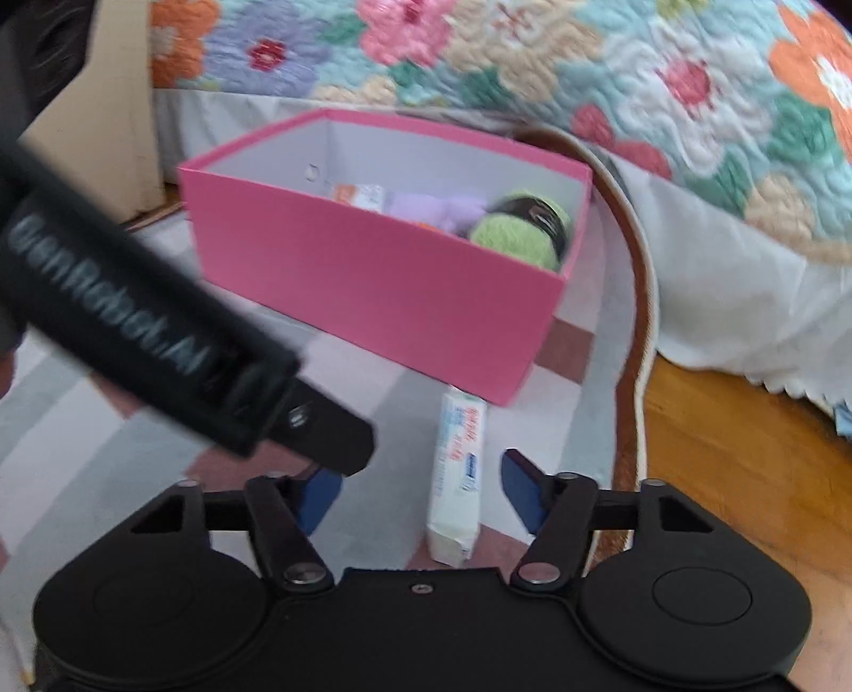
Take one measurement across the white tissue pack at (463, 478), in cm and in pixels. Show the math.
Actual size ~ 2.3 cm
Edges: (432, 475), (481, 480)
Size in pixels = sqrt((481 - 432)**2 + (480 - 475)**2) = 49 px
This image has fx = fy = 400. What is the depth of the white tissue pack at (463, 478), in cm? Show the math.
Distance = focal length * actual size / size in pixels = 400 * 2.3 / 49 = 18.8 cm
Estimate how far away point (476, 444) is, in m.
0.193
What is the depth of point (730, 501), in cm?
23.6
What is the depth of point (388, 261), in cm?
21.5
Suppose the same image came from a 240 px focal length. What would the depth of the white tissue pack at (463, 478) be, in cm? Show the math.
Distance = focal length * actual size / size in pixels = 240 * 2.3 / 49 = 11.3 cm
